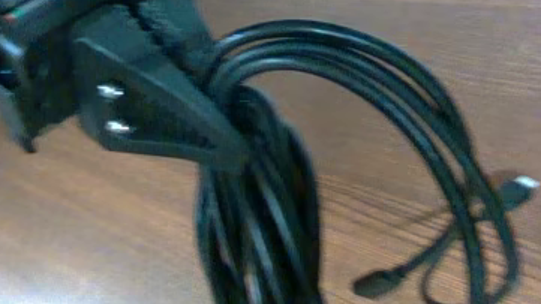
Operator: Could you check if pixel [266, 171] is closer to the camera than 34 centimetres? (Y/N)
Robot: Y.
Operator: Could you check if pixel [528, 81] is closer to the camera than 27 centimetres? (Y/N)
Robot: N.
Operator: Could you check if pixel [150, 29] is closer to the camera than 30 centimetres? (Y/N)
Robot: Y.
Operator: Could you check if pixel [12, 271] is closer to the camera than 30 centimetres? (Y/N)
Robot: N.
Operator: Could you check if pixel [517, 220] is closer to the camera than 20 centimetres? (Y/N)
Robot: N.
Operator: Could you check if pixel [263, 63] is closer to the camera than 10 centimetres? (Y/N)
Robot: N.
